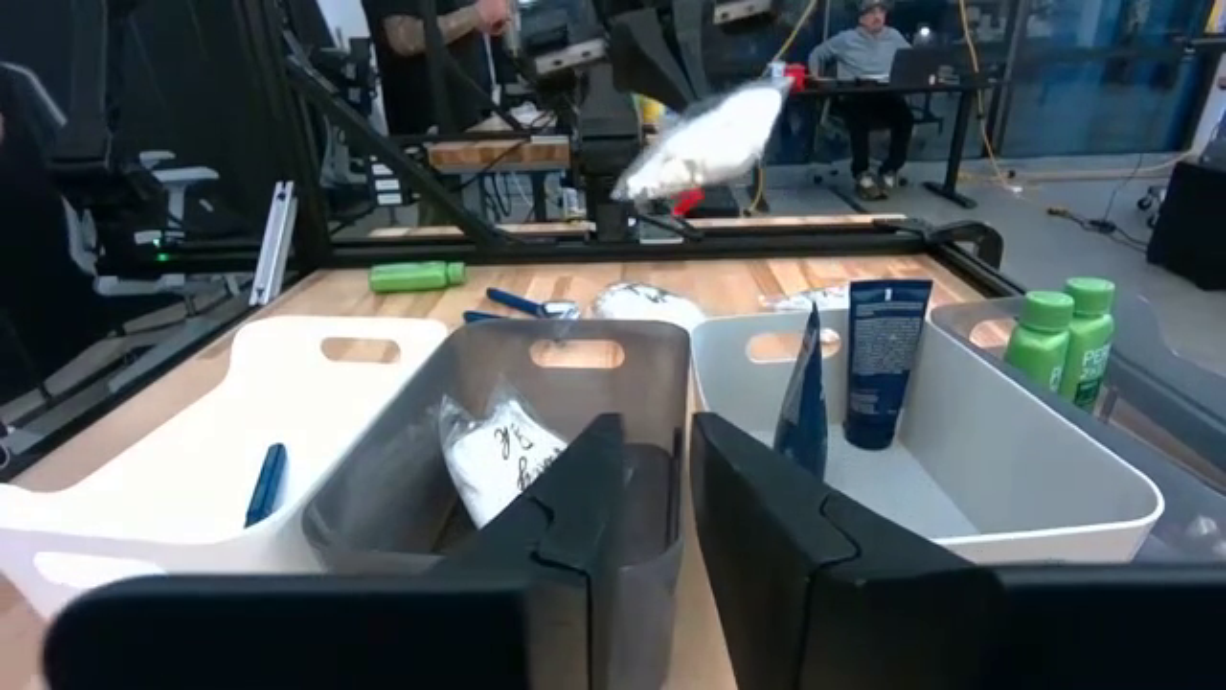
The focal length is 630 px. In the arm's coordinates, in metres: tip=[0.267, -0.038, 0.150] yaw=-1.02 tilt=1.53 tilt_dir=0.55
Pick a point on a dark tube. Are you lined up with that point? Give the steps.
Dark tube: at (885, 355)
Going straight down, the gripper lands: below the picture
Offset right in the picture ≈ 0.141 m
Offset up in the picture ≈ 0.230 m
Picture right, in the arm's axes = (cos(yaw), sin(yaw)) = (cos(-1.02), sin(-1.02)) = (0.523, -0.852)
Picture up, in the arm's axes = (-sin(yaw), cos(yaw)) = (0.852, 0.523)
Move = offset right * picture right + offset up * picture up = 0.141 * (0.523, -0.852) + 0.230 * (0.852, 0.523) = (0.270, 0.000) m
New position = tip + move = (0.267, -0.038) + (0.270, 0.000) = (0.537, -0.038) m
Distance to move = sqrt(0.270^2 + 0.000^2) = 0.270 m
Lined up (within 0.02 m)? 0.270 >= 0.02, so no
